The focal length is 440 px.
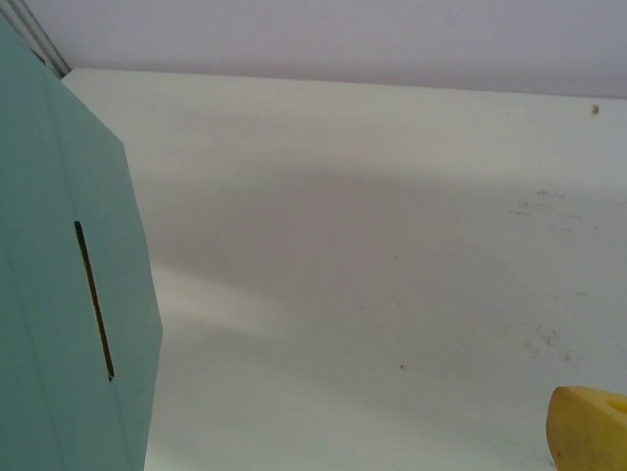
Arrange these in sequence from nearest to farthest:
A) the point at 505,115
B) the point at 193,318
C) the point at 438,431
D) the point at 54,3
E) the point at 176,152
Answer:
the point at 438,431 < the point at 193,318 < the point at 505,115 < the point at 176,152 < the point at 54,3

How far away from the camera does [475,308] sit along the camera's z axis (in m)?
0.32

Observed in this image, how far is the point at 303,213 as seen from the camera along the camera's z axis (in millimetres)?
418

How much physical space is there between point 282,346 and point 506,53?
34.9 cm

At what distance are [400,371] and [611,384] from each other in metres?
0.13

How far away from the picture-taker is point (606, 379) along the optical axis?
0.887 feet

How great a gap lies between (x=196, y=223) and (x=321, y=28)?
24.7 cm

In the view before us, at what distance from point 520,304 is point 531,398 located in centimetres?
6.8

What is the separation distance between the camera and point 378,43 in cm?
47.3

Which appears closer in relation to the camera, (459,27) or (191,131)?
(459,27)

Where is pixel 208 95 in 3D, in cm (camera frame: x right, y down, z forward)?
(-14.0, -18.4, 59.0)

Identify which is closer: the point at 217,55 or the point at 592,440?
the point at 592,440

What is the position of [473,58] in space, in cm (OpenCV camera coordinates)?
(16.1, -17.8, 44.9)

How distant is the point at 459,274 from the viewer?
341 mm

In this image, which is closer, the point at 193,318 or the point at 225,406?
the point at 225,406

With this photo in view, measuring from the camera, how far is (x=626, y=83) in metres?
0.41

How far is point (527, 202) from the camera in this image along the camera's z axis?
1.214ft

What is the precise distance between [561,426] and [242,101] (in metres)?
0.54

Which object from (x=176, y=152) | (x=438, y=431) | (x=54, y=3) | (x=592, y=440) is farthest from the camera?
(x=54, y=3)

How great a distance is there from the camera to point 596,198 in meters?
0.36

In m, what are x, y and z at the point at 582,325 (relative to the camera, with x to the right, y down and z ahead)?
(0.181, 0.061, 0.295)

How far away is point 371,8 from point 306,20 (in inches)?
2.93

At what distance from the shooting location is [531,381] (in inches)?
11.00
